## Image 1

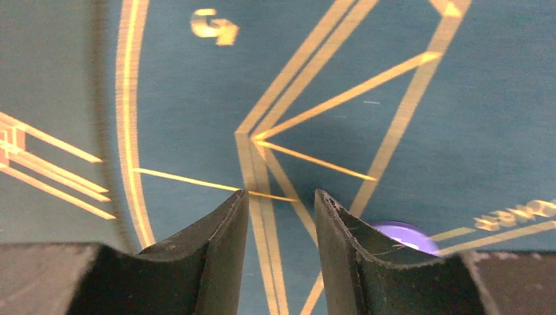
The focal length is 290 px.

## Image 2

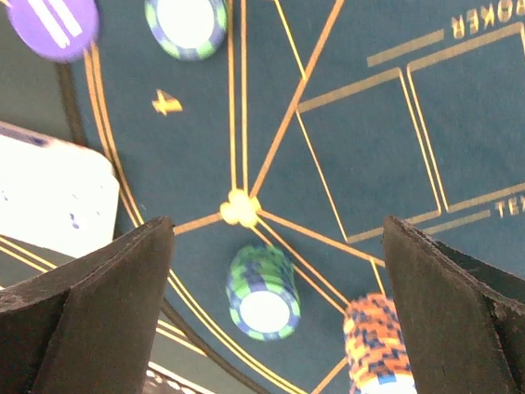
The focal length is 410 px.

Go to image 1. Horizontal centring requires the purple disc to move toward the left.
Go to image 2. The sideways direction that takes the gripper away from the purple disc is right.
